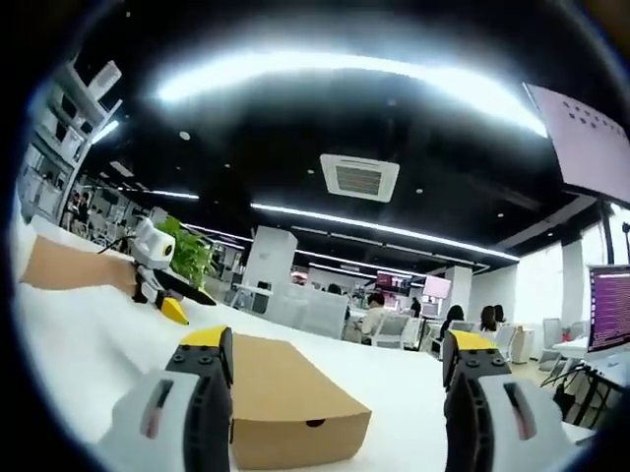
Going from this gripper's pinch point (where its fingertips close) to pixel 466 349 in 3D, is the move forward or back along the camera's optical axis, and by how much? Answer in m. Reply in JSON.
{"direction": "back", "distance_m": 0.054}

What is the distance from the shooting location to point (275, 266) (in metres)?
5.058

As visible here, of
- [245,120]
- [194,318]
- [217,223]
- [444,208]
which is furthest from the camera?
[217,223]

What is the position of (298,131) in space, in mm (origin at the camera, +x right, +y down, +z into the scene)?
(-372, -1279, 2185)

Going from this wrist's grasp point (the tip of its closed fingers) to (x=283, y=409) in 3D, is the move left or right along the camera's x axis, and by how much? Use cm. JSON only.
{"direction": "left", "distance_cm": 5.8}

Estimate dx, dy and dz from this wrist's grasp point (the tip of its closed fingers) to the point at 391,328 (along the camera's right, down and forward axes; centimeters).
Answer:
(74.0, 104.9, 218.6)

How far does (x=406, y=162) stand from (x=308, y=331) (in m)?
2.209

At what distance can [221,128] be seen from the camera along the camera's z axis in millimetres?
2199

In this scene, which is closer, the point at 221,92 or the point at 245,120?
the point at 221,92

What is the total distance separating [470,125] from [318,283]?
4371mm

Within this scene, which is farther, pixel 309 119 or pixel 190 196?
pixel 190 196

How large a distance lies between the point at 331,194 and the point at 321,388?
3.278m

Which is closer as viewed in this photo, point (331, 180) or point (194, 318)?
point (194, 318)

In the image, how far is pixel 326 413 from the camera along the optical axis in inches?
6.35

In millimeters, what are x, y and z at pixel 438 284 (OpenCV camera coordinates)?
(1851, 773, 3149)

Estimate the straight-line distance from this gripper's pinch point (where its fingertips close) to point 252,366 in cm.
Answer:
21.2

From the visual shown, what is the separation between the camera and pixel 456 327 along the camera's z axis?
2115mm

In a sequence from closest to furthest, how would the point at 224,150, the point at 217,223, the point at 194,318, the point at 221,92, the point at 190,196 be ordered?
the point at 194,318 < the point at 221,92 < the point at 224,150 < the point at 190,196 < the point at 217,223

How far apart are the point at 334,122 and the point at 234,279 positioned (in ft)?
14.262

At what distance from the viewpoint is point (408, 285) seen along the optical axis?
10.677 ft

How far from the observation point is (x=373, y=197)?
2.922 metres

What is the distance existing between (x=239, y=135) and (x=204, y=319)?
8.193 feet

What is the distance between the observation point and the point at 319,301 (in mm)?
1156

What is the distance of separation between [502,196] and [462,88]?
1962 mm

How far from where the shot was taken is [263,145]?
2.485 meters

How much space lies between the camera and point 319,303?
115.1cm

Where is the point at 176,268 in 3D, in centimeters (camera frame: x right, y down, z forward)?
(-53.2, 10.2, 56.7)
